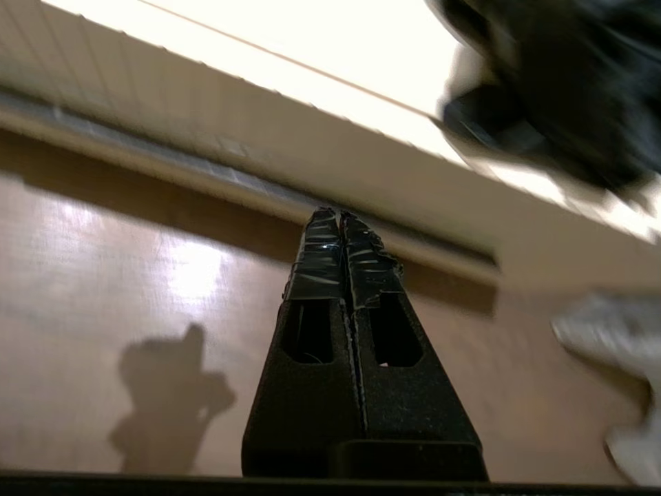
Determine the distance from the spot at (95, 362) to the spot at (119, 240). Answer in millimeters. Measured point to point, the spot at (95, 362) and the spot at (119, 240) are 169 mm apart.
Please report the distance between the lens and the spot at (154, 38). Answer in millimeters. The distance between the lens and the spot at (154, 38) is 241 mm.
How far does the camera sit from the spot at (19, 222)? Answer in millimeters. The spot at (19, 222) appears at a camera distance of 563 mm.
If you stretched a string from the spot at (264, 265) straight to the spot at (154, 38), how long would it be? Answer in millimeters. The distance separating the spot at (264, 265) and the spot at (154, 38) is roughly 440 mm.
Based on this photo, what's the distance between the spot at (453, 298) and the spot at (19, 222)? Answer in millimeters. A straight line from the spot at (453, 298) to the spot at (19, 222) would be 663 mm long.
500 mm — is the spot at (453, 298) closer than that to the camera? No
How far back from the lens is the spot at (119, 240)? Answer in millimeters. The camera sees the spot at (119, 240) at a depth of 598 mm.
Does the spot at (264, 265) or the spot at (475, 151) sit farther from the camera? Comparing the spot at (264, 265) with the spot at (475, 151), the object at greater depth is the spot at (264, 265).
